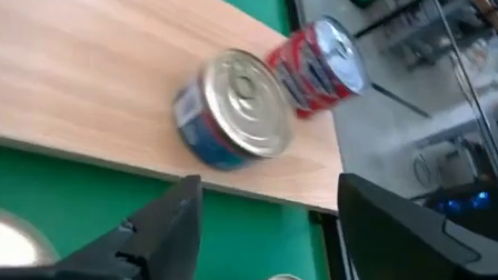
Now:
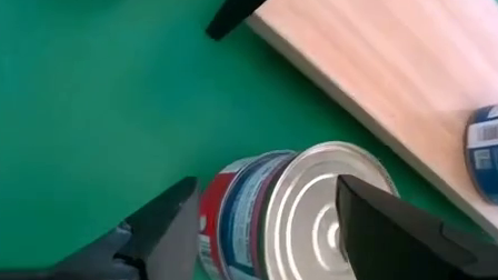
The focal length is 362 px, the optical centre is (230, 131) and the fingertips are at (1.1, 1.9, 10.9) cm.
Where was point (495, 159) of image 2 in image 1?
[198, 131]
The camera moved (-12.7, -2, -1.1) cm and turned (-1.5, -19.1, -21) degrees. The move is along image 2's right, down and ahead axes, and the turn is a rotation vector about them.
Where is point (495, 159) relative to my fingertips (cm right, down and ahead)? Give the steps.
Same point in image 1: (198, 131)
Lens distortion: small
With the camera's turn undone = (198, 131) rotated by (1.5, 19.1, 21) degrees = (322, 132)
Disparity in x = 322 - 495 = -173 px
Pixels from centre = 322 - 230 = 92 px
Depth = (focal length * move right - pixels from centre * move ahead) / disparity = (362 * (-12.7) - 92 * (-1.1)) / (-173) = (-4597.4 - (-101.2)) / (-173) = -4496.2 / (-173) = 26.0 cm
Right of the camera ~ 19.2 cm
Down from the camera ~ 2.0 cm
Offset = (right, down, depth) - fingertips = (19.2, 2.0, 26.0) - (1.1, 1.9, 10.9) = (18.1, 0.1, 15.1) cm
Between the fingers? no
